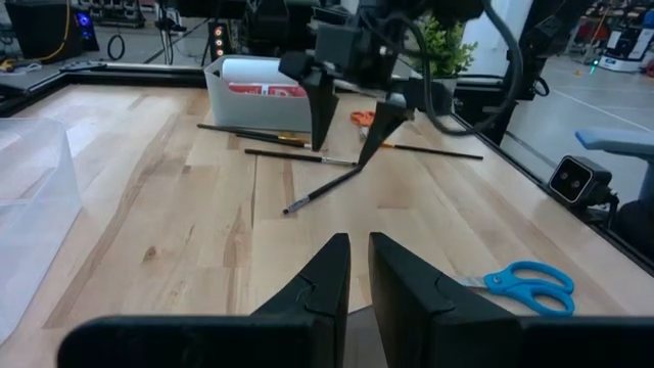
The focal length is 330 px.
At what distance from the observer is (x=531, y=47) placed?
2.149ft

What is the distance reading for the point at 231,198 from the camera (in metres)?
0.341

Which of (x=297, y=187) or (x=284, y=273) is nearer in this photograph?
(x=284, y=273)

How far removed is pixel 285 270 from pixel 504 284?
0.172m

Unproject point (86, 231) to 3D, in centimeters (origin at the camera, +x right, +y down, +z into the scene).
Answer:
(-21.1, 3.9, 28.4)

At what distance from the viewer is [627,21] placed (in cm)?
354.3

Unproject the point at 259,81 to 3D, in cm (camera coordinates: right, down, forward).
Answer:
(-10.4, -15.5, 48.5)

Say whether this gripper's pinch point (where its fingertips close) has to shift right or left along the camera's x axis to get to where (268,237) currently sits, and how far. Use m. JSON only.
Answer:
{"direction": "left", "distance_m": 0.065}

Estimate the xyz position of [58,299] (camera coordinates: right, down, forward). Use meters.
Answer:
(-0.187, 0.077, 0.225)

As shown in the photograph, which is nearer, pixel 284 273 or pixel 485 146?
pixel 284 273

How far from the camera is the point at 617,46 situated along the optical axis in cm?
364.4

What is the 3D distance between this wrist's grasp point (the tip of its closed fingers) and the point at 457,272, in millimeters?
197

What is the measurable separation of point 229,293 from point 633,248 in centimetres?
36.5

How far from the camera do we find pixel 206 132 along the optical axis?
1.546 feet

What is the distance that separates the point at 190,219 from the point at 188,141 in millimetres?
173

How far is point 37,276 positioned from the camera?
0.757 ft

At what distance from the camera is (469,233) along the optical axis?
318 mm

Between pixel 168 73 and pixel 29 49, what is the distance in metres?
4.018

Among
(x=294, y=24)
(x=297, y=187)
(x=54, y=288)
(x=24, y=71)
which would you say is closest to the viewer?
(x=54, y=288)

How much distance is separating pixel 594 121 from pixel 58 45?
5.109 meters

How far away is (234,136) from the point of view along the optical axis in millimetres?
464

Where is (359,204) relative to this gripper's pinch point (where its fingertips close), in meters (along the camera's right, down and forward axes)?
(0.020, 0.000, 0.237)

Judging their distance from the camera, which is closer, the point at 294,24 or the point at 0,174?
the point at 0,174

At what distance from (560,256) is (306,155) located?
29.4cm

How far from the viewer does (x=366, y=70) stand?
1.053ft

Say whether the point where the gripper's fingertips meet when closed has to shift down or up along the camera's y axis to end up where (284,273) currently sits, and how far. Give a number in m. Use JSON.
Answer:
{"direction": "down", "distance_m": 0.049}

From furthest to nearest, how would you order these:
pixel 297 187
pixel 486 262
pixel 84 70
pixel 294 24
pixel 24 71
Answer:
pixel 24 71, pixel 294 24, pixel 84 70, pixel 297 187, pixel 486 262
